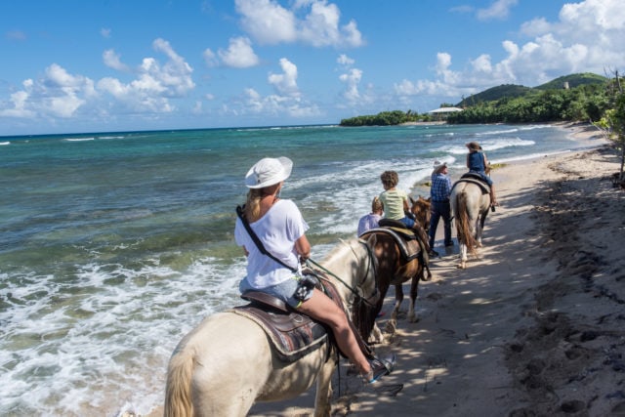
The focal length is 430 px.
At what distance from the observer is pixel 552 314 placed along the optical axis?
223 inches

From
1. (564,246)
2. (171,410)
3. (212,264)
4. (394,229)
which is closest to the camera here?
(171,410)

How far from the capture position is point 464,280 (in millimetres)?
8203

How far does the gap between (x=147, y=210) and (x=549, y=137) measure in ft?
159

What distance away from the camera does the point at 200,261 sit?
34.7 ft

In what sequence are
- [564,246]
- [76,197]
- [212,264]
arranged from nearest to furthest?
[564,246] → [212,264] → [76,197]

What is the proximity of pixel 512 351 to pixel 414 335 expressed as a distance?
1499 mm

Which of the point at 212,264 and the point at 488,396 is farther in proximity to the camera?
the point at 212,264

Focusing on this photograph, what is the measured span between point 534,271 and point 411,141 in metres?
54.9

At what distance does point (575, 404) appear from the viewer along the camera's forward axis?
3.77 meters

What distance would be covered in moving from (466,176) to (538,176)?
37.5 ft

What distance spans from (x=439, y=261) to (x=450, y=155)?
26994 mm

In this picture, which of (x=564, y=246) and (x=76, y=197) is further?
(x=76, y=197)

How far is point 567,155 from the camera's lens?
89.9 feet

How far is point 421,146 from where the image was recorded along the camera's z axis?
47781mm

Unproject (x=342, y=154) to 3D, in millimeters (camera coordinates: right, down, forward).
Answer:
(2881, -5196, 41594)

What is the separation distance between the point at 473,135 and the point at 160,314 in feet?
214

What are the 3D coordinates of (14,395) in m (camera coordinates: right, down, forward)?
(-3.83, 2.39, 5.52)

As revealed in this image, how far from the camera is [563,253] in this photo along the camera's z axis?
319 inches

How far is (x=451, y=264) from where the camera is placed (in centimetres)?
931

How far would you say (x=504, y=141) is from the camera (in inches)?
1858

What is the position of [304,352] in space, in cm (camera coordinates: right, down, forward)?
(-7, 118, 354)

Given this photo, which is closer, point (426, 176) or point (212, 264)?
point (212, 264)
